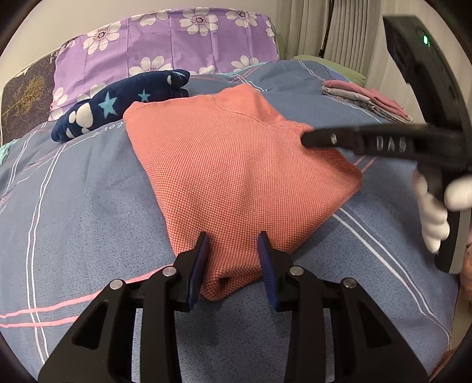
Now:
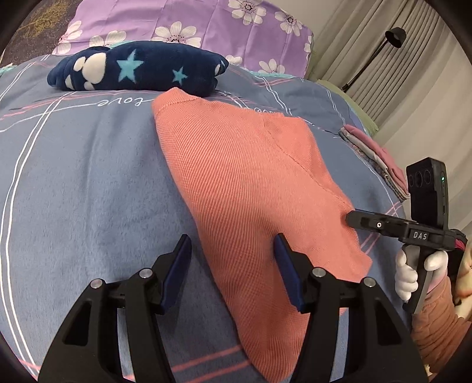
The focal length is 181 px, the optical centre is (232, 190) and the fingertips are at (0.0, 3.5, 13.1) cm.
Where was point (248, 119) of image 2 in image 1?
[197, 102]
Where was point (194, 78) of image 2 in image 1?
[155, 93]
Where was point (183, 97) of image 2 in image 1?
[140, 105]
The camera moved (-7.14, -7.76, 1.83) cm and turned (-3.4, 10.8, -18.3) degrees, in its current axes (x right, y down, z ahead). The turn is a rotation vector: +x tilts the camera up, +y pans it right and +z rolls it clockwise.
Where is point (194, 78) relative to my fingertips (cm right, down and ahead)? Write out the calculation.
In image 1: (155, 93)
Lens distortion: too large to triangulate
Estimated depth: about 23.1 cm
Right of the camera: about -5.8 cm
Down from the camera: about -16.9 cm
Offset = (right, down, depth) - fingertips = (-5.8, -16.9, 23.1) - (0.0, 3.5, 13.1) = (-5.8, -20.4, 10.0) cm
Is that point where the fingertips would close? no
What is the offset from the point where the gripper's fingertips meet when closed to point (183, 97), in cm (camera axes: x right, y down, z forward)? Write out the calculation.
In image 1: (140, 105)
Lens distortion: too large to triangulate
Estimated depth: about 15.9 cm
Right of the camera: about -4.9 cm
Down from the camera: about -9.4 cm
Offset = (right, down, depth) - fingertips = (-4.9, -9.4, 15.9) - (0.0, 3.5, 13.1) = (-4.9, -12.9, 2.8) cm
Is that point where the fingertips would close? no
